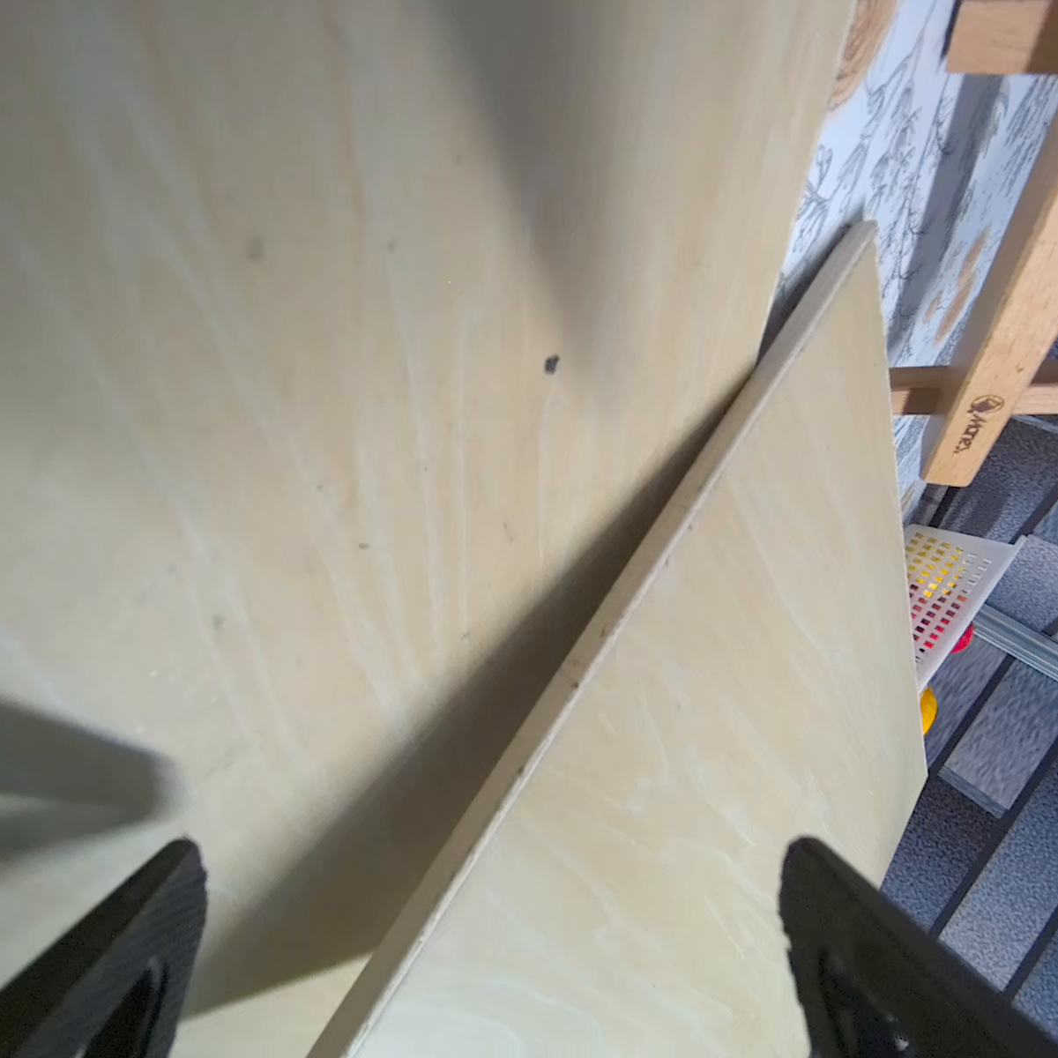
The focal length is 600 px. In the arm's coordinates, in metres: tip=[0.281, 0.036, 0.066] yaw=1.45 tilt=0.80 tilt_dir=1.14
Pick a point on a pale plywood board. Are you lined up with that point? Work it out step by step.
Pale plywood board: at (722, 725)
Going straight down, the gripper lands at: (350, 705)
Offset right in the picture: about 0.103 m
Offset up in the picture: about -0.070 m
Picture right, in the arm's axes = (cos(yaw), sin(yaw)) = (cos(1.45), sin(1.45)) = (0.121, 0.993)
Picture up, in the arm's axes = (-sin(yaw), cos(yaw)) = (-0.993, 0.121)
Move = offset right * picture right + offset up * picture up = 0.103 * (0.121, 0.993) + (-0.070) * (-0.993, 0.121) = (0.082, 0.094) m
Goal = tip + move = (0.281, 0.036) + (0.082, 0.094) = (0.363, 0.130) m
Length of the move = sqrt(0.082^2 + 0.094^2) = 0.125 m
Lined up (within 0.02 m)? 0.125 >= 0.02, so no
